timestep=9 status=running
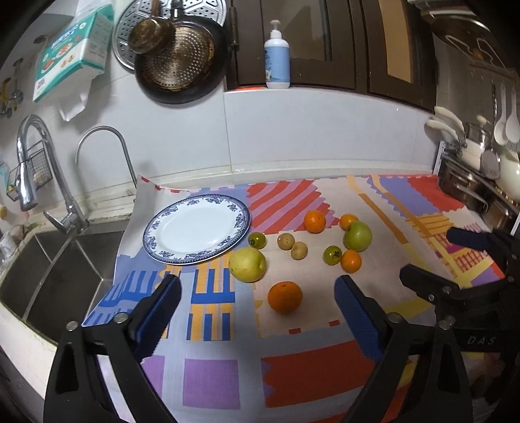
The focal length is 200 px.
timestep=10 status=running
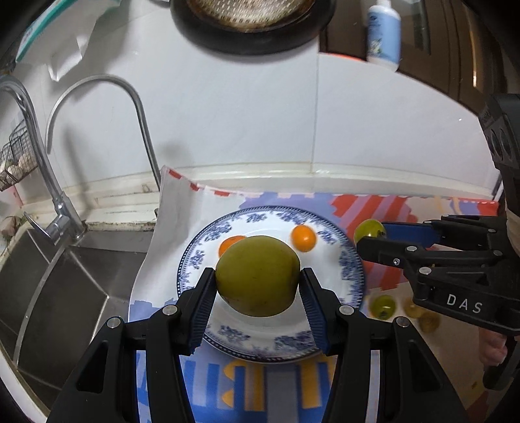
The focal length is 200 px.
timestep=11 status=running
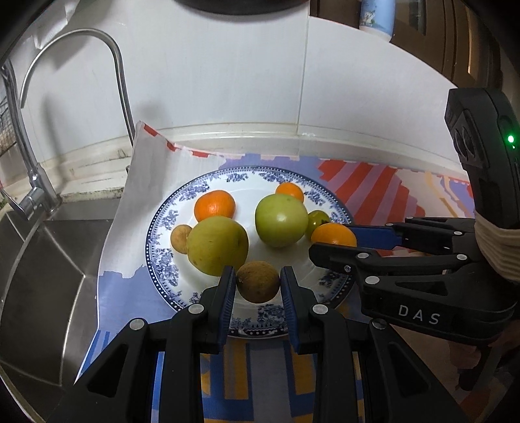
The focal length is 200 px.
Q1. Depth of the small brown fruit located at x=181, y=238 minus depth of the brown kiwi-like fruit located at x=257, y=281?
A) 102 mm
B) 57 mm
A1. B

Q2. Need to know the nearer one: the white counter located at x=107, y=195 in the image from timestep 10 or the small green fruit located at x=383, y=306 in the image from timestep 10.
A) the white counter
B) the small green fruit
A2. B

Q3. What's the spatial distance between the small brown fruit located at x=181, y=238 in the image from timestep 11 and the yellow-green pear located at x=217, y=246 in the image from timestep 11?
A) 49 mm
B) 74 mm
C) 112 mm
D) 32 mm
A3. A

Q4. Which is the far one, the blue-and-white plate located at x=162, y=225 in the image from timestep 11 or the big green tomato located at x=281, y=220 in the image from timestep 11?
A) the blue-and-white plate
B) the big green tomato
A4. A

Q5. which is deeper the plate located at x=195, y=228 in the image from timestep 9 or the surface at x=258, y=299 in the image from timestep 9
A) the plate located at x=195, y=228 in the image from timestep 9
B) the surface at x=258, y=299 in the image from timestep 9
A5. A

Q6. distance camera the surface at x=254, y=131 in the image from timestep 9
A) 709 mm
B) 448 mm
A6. B

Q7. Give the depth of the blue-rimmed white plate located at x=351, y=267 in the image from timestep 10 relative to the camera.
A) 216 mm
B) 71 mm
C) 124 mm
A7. A

